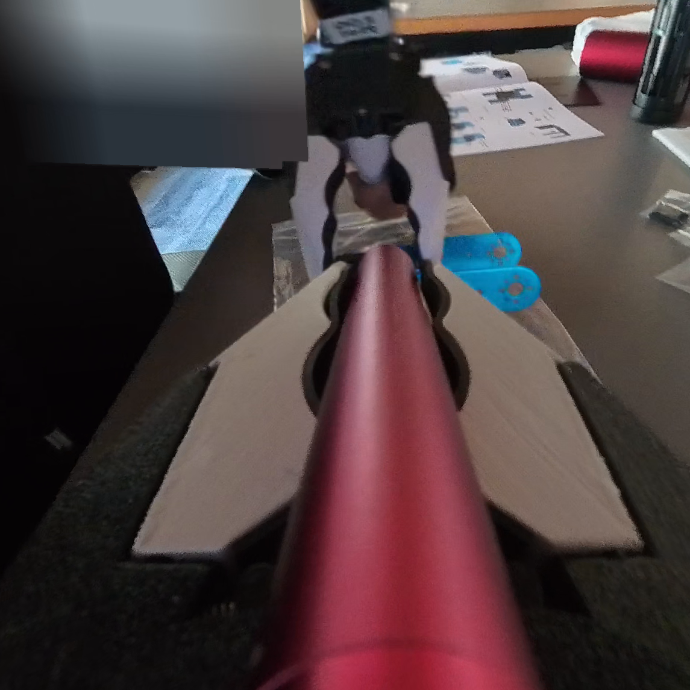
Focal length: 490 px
Q: From where this photo was taken, how far away is the red electric screwdriver at column 378, row 520? Measure in cm. Roughly is fine.
A: 6 cm.
Q: Order the spot at column 588, row 6 and the black bottle at column 685, row 19 by distance to the camera: which is closest?
A: The black bottle at column 685, row 19.
Q: Find the distance between the spot at column 527, row 336 and the camera. Measure in cm. Roughly is fine.
A: 10 cm.
Q: Please determine whether the spot at column 652, row 490 is closer to the camera than the spot at column 611, row 321. Answer yes or no.
A: Yes.
Q: Please report the distance between the lens and the spot at column 10, row 205. Measure in cm. Roughly is fine.
A: 27 cm.
Q: Estimate the camera's range to the spot at column 611, row 677. Measure in cm. Roughly is fine.
A: 5 cm.
